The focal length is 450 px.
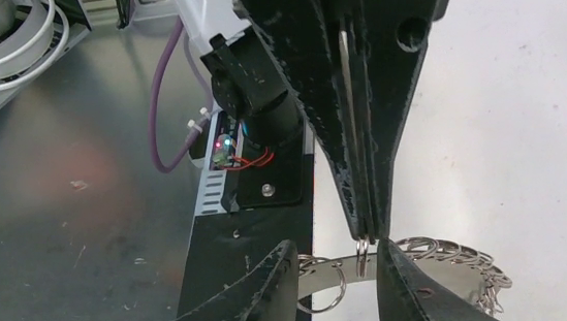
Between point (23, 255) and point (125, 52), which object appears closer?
point (23, 255)

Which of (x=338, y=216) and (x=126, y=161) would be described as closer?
(x=338, y=216)

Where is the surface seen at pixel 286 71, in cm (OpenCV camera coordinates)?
(0.1, -2.3, 12.1)

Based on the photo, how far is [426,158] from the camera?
0.455 metres

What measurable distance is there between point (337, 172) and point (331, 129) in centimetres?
1.8

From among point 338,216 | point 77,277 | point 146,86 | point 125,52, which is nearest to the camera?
point 338,216

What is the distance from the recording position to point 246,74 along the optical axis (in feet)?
1.352

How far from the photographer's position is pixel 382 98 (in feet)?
0.407

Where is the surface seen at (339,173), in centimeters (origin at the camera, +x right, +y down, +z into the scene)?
(1.8, 0.4, 14.3)

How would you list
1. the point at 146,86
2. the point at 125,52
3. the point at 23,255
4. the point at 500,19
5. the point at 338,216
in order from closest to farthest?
1. the point at 338,216
2. the point at 23,255
3. the point at 500,19
4. the point at 146,86
5. the point at 125,52

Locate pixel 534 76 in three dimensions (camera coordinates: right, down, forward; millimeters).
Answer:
(287, -97, 485)

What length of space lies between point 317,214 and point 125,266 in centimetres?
20.3

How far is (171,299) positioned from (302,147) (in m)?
0.205

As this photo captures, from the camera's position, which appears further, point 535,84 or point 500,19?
point 500,19

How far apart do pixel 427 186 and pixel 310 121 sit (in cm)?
33.5

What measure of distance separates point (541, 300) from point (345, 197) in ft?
0.967

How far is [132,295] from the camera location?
44.5 centimetres

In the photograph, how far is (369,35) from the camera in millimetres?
111

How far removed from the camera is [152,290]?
0.444 m

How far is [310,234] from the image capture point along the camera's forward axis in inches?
17.15

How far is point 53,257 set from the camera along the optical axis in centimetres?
49.7

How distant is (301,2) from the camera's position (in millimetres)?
106

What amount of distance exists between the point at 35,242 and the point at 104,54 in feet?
0.984
